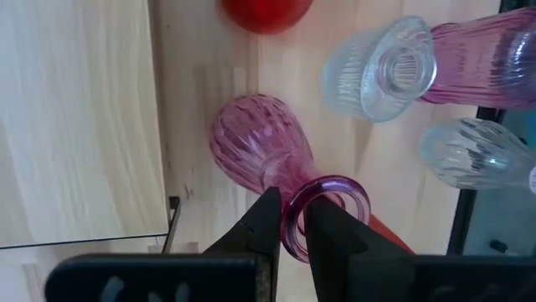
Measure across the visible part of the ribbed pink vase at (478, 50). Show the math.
Physical size ≈ 5.6 cm
Opposite edges: (478, 19), (478, 105)
Size in the image = 105 − 19 = 86 px
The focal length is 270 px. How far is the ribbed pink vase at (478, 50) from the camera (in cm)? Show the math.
Depth = focal length × physical size / size in the image = 270 × 5.6 / 86 = 17.6 cm
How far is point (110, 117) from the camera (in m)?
0.167
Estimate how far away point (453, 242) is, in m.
0.305
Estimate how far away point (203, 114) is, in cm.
21.9
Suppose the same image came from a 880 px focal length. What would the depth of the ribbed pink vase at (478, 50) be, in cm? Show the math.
Depth = focal length × physical size / size in the image = 880 × 5.6 / 86 = 57.3 cm
